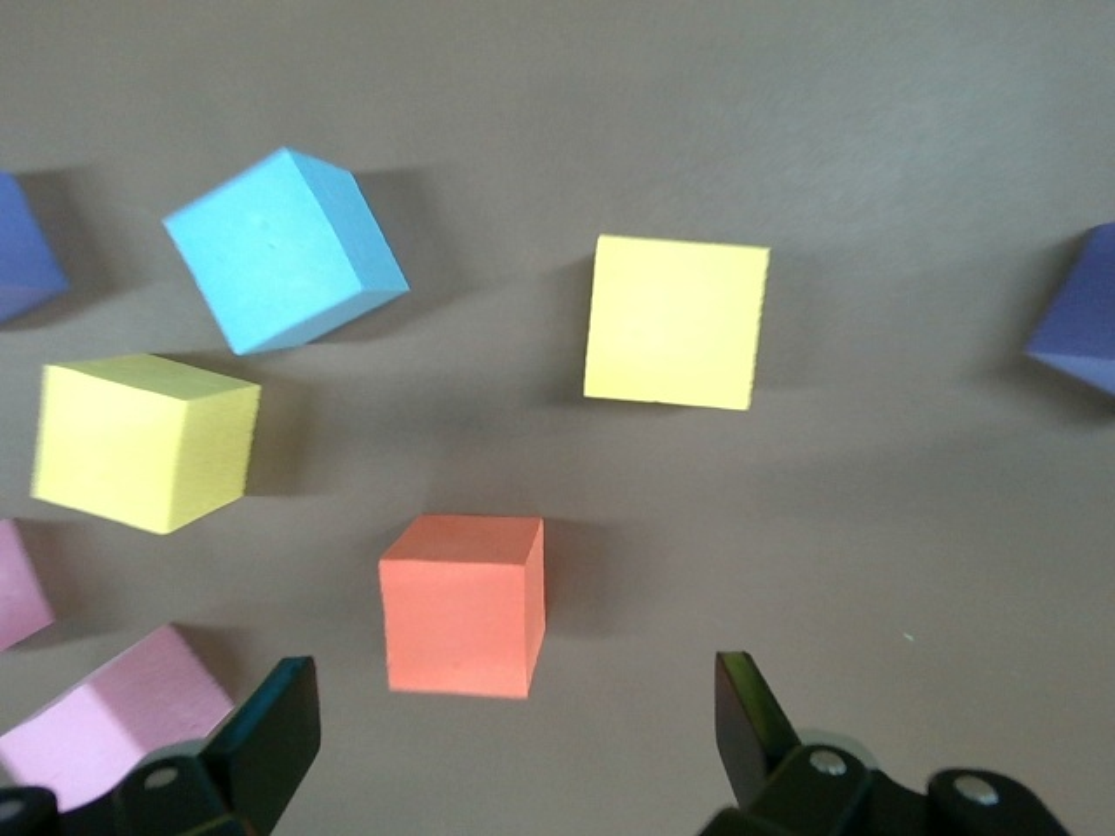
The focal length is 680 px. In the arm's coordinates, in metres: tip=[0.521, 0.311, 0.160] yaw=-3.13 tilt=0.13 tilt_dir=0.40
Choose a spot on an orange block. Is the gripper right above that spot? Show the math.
Orange block: pixel (462, 605)
Going straight down, the gripper lands at: (578, 487)
Gap right in the picture ≈ -0.043 m
Gap up in the picture ≈ -0.034 m
Picture right, in the arm's axes = (cos(yaw), sin(yaw)) = (cos(-3.13), sin(-3.13)) = (-1.000, -0.012)
Picture up, in the arm's axes = (-sin(yaw), cos(yaw)) = (0.012, -1.000)
Move = gap right × picture right + gap up × picture up = -0.043 × (-1.000, -0.012) + (-0.034) × (0.012, -1.000) = (0.043, 0.035) m
Target = tip + move = (0.521, 0.311) + (0.043, 0.035) = (0.564, 0.346) m
Distance to move = √(0.043² + 0.035²) = 0.055 m
Lined up (within 0.02 m)? 0.055 ≥ 0.02, so no
